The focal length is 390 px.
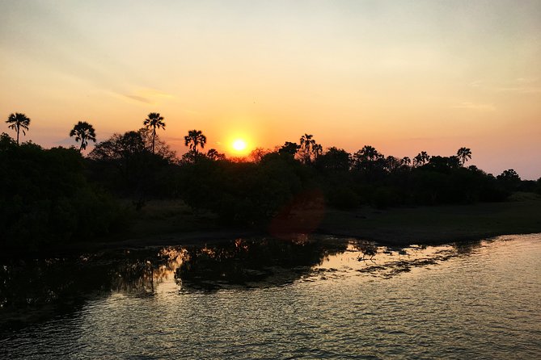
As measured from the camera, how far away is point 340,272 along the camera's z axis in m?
29.2

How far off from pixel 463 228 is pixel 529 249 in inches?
597

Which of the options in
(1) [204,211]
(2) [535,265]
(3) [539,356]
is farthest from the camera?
(1) [204,211]

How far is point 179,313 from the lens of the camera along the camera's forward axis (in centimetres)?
2020

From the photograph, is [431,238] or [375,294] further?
[431,238]

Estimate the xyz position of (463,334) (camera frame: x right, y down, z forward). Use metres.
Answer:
(8.46, 6.78, 16.94)

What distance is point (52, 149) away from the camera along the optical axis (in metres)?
40.9

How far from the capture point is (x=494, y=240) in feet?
145

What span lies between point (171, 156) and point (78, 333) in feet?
192

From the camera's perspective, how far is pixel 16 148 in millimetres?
38438

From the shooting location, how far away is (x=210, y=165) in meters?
55.0

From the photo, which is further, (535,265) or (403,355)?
(535,265)

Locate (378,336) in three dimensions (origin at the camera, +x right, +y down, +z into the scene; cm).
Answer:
(466, 681, 1675)

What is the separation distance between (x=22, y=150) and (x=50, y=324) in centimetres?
2602

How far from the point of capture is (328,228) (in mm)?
55188

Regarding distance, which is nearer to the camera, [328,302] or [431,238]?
[328,302]

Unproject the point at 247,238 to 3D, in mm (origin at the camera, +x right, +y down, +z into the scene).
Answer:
(-2852, 7385, 48719)

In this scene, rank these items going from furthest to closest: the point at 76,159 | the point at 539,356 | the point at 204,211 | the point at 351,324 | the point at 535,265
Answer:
the point at 204,211 > the point at 76,159 > the point at 535,265 > the point at 351,324 > the point at 539,356

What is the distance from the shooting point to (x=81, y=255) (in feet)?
120

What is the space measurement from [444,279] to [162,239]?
30566mm

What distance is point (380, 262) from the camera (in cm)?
3244

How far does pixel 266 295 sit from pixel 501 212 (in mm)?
70451

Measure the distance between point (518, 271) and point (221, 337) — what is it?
23.2 meters
